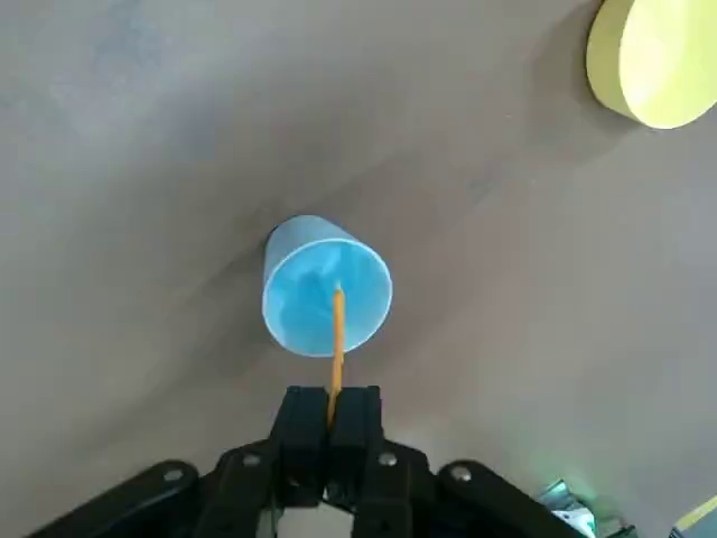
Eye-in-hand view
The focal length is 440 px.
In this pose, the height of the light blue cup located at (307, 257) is 0.079 m.
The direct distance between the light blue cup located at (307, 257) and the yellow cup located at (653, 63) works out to 0.316 m.
